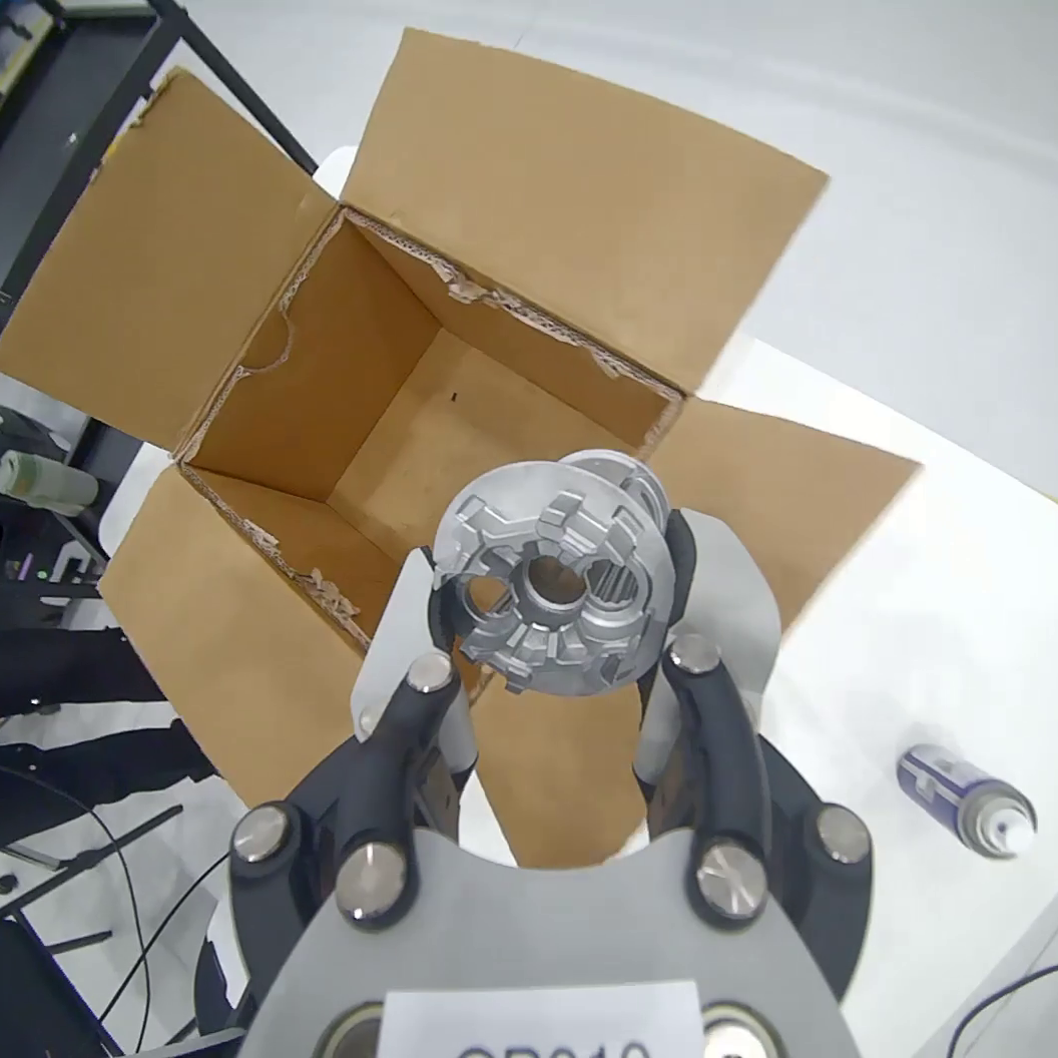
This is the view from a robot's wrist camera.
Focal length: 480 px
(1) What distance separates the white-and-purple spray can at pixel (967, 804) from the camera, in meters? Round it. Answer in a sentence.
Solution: Measured from the camera, the white-and-purple spray can at pixel (967, 804) is 0.26 meters away.
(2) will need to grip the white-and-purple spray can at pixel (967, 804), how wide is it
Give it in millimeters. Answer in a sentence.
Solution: The white-and-purple spray can at pixel (967, 804) is roughly 40 millimeters across.
